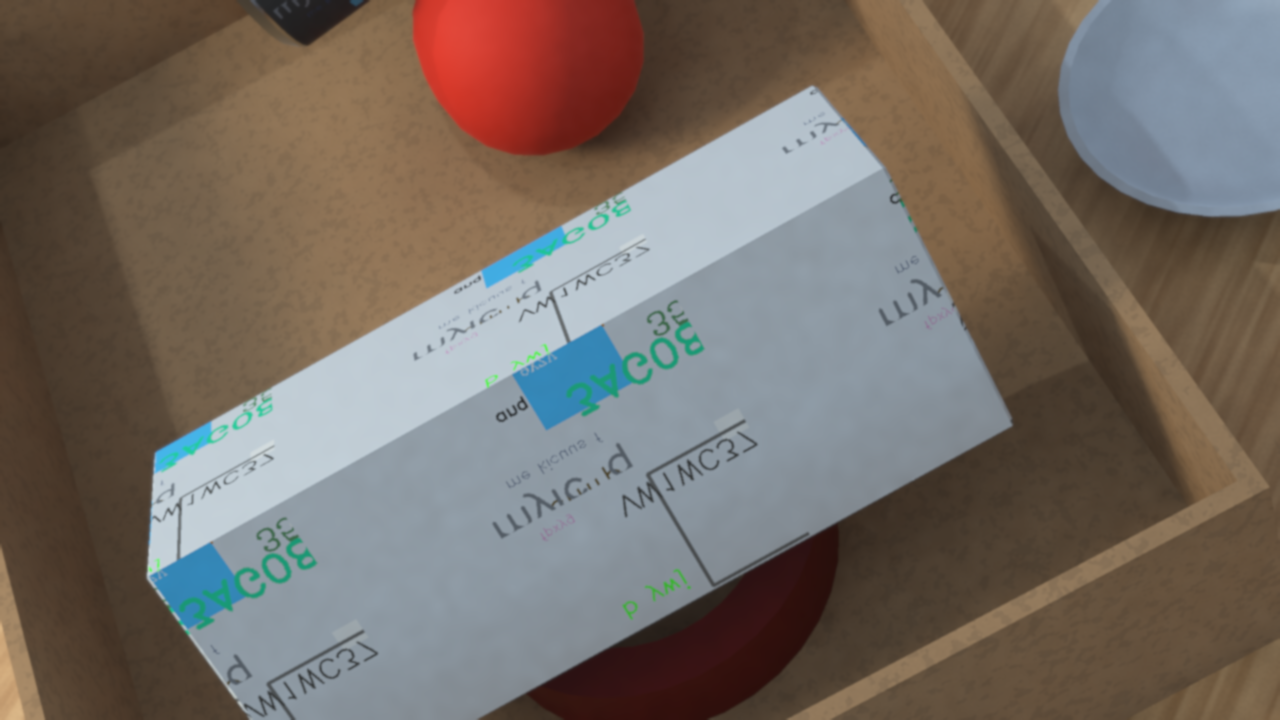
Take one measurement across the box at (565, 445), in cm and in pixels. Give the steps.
True span ≈ 20.0 cm
Edge pixels: (198, 648), (925, 248)
Span in pixels = sqrt((925 - 198)^2 + (648 - 248)^2) = 830 px
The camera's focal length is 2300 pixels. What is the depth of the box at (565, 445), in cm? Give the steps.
Depth = focal length * true span / span in pixels = 2300 * 20.0 / 830 = 55.4 cm
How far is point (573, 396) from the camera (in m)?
0.547
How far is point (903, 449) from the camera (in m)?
0.567
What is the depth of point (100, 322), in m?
0.768
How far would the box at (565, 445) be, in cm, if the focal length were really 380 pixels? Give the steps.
Depth = focal length * true span / span in pixels = 380 * 20.0 / 830 = 9.2 cm
